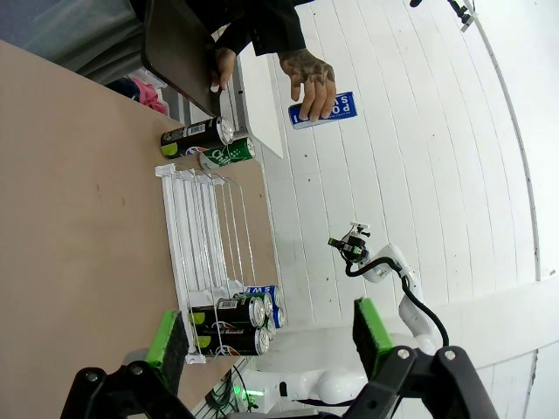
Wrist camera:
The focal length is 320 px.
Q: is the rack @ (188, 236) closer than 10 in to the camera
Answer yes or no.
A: no
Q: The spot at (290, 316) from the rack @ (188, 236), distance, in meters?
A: 1.709 m
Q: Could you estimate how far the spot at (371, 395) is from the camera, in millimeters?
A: 78 mm
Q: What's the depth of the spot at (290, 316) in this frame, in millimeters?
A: 2162 mm
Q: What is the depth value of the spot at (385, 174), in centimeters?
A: 203.4 cm
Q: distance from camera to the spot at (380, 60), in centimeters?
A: 206.5 cm
